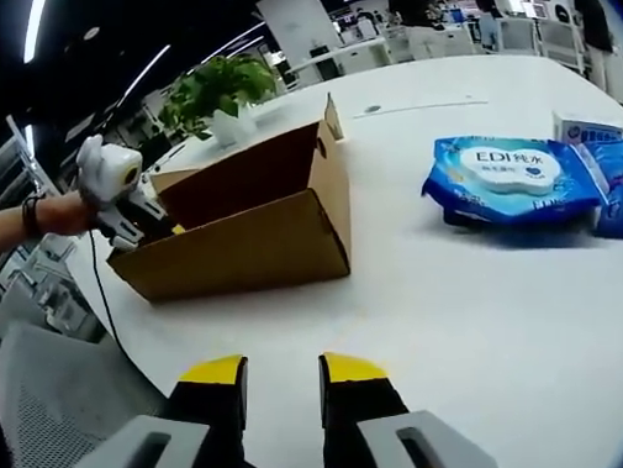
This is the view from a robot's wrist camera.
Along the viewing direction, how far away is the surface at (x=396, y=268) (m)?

0.208 metres

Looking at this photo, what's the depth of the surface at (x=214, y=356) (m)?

0.207 metres

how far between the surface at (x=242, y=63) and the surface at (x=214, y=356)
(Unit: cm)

75.8 centimetres

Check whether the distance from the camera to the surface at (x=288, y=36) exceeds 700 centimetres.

Nope

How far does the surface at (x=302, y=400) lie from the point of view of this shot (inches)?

6.0 inches

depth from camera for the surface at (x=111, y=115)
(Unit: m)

4.239 metres

